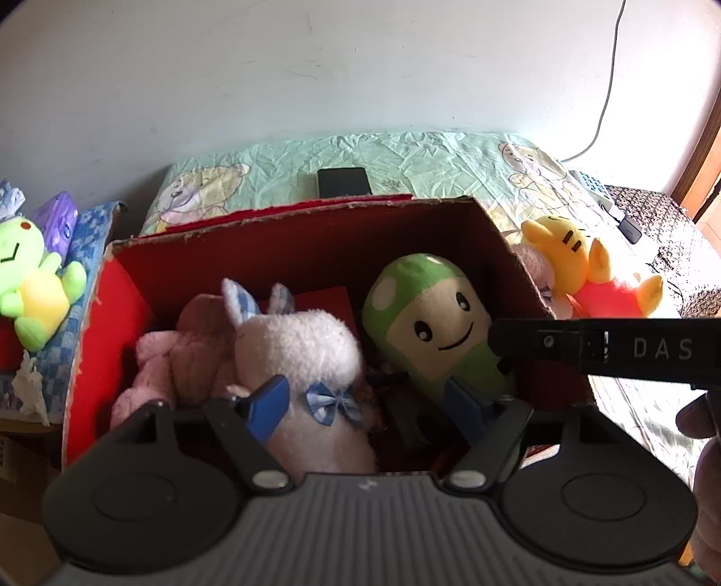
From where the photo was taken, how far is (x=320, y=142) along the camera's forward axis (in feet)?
1.793

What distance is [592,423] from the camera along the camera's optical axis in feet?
0.247

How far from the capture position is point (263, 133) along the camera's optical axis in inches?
20.92

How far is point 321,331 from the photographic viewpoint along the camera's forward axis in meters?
0.185

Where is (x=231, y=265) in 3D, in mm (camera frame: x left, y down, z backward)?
(106, -29, -245)

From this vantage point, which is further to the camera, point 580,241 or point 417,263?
point 580,241

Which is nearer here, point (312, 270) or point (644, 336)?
point (644, 336)

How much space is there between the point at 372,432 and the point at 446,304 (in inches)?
3.85

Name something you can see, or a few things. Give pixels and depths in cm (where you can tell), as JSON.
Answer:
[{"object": "pink plush toy", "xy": [180, 356], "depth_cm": 20.0}, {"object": "blue checked bow", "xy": [323, 403], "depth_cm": 18.0}, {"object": "bear-print sheet", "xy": [405, 157], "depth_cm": 52.8}, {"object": "red cardboard box", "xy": [112, 316], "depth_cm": 19.2}, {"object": "red shirt", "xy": [607, 297], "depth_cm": 28.6}, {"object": "lime-green frog plush", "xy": [31, 284]}]

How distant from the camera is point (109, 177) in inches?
18.89

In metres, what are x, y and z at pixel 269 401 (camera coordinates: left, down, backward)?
(0.036, 0.035, -0.114)

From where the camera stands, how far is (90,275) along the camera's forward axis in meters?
0.352

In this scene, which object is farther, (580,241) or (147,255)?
(580,241)

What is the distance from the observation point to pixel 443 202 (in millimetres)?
247

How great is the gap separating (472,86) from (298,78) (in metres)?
0.330

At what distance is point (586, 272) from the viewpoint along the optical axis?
0.969ft

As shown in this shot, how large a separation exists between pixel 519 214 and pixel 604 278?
0.678ft

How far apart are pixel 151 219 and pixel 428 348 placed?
431 millimetres
